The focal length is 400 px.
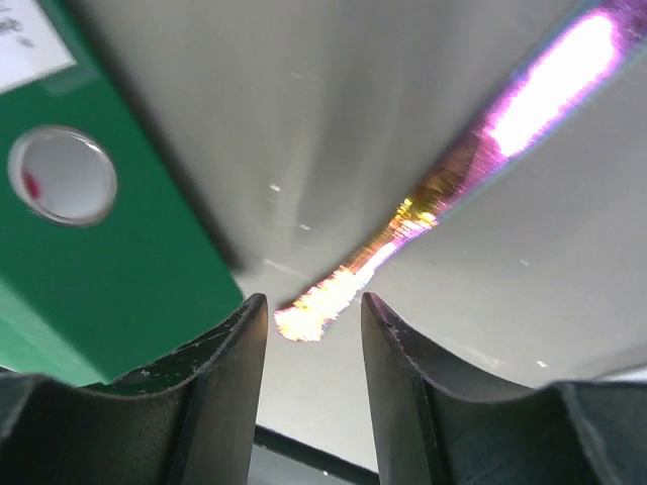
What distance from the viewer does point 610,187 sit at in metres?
0.124

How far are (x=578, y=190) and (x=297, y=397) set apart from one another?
0.211 metres

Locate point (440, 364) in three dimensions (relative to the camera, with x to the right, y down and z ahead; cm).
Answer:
(2.5, 2.5, 8.3)

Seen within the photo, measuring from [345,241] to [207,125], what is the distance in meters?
0.070

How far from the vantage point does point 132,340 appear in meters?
0.134

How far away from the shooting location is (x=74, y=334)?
0.389 ft

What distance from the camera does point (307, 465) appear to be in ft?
1.116

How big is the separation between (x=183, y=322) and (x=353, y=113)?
100mm

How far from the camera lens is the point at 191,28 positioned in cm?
12.3

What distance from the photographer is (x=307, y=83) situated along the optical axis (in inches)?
4.97

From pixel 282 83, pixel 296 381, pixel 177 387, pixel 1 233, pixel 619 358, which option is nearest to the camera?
pixel 177 387

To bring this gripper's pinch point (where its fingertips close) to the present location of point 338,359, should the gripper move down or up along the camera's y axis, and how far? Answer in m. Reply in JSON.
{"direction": "down", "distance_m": 0.044}

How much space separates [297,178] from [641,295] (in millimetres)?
137

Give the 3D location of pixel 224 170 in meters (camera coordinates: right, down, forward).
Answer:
(-0.039, -0.030, 0.157)

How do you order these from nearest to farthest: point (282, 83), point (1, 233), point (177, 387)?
point (177, 387), point (1, 233), point (282, 83)

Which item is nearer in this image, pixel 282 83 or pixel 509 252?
pixel 282 83

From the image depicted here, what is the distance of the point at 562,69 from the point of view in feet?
0.348

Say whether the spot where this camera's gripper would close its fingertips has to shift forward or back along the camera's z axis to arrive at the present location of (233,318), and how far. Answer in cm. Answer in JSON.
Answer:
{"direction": "back", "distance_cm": 3.6}

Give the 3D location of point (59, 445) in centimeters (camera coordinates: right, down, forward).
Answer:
(-2.4, 1.8, 3.5)

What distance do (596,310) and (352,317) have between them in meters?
0.104

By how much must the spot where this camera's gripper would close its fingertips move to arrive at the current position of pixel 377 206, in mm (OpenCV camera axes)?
(24, -35, 2)

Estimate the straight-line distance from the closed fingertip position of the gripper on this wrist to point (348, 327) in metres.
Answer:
0.062

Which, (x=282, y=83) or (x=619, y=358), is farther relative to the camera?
(x=619, y=358)

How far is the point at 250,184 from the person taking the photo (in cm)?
15.8

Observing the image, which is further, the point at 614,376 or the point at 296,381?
the point at 296,381

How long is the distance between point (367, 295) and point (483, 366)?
0.097 meters

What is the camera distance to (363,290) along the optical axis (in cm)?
18.3
